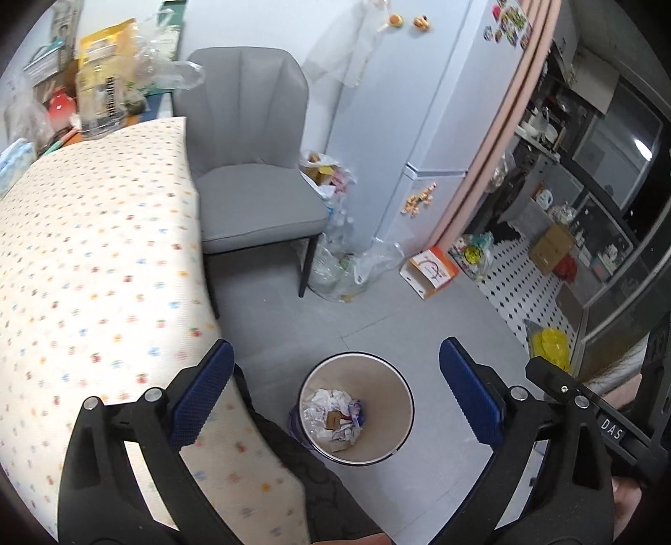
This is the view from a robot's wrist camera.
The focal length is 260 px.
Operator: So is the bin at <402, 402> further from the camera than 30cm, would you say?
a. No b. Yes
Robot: b.
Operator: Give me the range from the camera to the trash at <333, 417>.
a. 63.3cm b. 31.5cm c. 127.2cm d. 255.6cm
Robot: a.
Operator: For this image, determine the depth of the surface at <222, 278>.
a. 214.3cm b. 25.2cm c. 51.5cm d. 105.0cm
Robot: d.
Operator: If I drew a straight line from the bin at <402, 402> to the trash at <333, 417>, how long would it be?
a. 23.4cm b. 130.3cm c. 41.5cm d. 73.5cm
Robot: a.
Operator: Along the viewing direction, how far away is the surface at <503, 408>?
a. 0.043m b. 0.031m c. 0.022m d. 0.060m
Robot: d.
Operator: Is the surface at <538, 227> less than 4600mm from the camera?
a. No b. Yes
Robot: b.
